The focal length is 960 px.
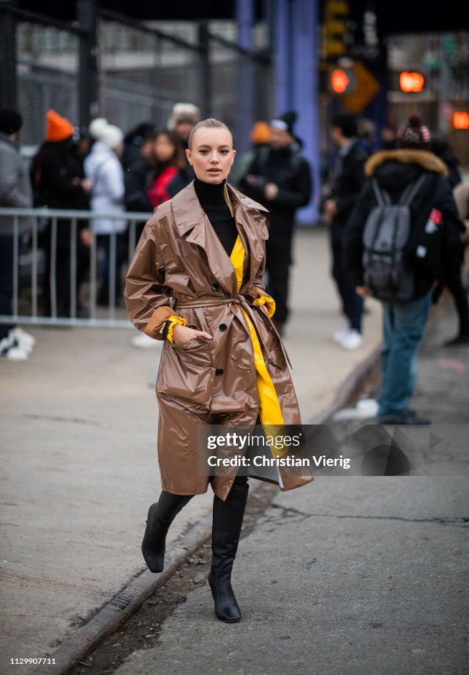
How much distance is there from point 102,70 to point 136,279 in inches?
368

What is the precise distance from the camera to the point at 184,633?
374 cm

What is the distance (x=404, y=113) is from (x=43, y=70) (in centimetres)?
4102

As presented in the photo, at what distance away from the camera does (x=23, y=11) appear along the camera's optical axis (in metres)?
9.40

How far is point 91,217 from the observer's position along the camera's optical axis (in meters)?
8.77

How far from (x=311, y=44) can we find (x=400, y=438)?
1770cm

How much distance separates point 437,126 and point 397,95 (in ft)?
18.1

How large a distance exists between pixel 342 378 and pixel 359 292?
1657mm

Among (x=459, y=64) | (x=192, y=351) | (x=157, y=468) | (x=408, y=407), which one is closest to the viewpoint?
(x=192, y=351)

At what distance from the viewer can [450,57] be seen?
1503 inches

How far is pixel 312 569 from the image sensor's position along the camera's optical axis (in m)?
4.41

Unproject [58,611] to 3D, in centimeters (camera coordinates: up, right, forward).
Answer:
(-107, -69, 375)

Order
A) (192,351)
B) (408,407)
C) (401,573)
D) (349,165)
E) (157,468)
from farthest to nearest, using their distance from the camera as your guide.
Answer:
(349,165) → (408,407) → (157,468) → (401,573) → (192,351)

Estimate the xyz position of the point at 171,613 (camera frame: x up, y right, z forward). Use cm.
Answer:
(-114, -26, 395)

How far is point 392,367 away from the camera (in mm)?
6734

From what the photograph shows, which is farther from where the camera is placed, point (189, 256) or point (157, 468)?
point (157, 468)

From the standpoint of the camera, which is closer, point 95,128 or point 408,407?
point 408,407

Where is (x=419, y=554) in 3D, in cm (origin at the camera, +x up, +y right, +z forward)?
(-103, 89, 459)

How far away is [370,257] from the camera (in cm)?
641

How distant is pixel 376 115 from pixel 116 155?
19364 millimetres

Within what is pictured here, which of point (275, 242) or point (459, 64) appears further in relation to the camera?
point (459, 64)

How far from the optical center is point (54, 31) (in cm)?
1087

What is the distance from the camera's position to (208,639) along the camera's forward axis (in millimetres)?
3676
